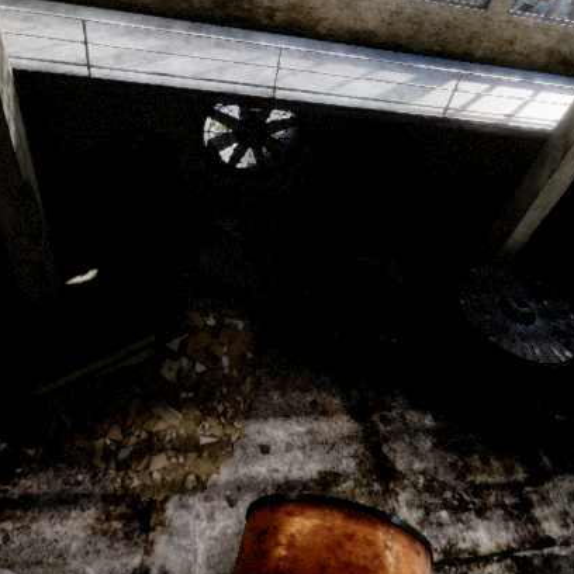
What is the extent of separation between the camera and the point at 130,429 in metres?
6.71

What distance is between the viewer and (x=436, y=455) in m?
7.39

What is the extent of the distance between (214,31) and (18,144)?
362 centimetres

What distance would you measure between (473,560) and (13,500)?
6063 mm

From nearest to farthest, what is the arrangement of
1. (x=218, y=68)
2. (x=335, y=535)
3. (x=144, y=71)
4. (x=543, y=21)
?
1. (x=335, y=535)
2. (x=144, y=71)
3. (x=218, y=68)
4. (x=543, y=21)

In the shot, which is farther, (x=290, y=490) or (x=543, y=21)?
(x=543, y=21)

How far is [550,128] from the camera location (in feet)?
22.4

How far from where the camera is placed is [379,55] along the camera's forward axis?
7.70m

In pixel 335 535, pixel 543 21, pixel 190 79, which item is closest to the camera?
pixel 335 535

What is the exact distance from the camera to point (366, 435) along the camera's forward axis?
291 inches

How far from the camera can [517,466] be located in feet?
24.6

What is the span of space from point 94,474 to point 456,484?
521cm

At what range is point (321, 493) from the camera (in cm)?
670

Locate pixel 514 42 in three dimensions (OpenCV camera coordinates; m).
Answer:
(4.35, -4.69, 8.15)

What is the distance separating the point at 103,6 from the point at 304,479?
793 cm

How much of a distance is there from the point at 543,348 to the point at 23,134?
7867 millimetres

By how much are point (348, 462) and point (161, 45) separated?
679 cm

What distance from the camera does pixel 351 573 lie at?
426 cm

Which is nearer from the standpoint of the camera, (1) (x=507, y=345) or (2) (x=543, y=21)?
(1) (x=507, y=345)

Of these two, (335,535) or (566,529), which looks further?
(566,529)

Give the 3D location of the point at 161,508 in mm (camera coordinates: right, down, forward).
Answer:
(-1639, 2843, 6214)

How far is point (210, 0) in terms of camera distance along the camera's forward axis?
22.9 ft

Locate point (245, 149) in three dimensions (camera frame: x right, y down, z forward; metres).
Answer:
(-0.87, -2.92, 9.21)
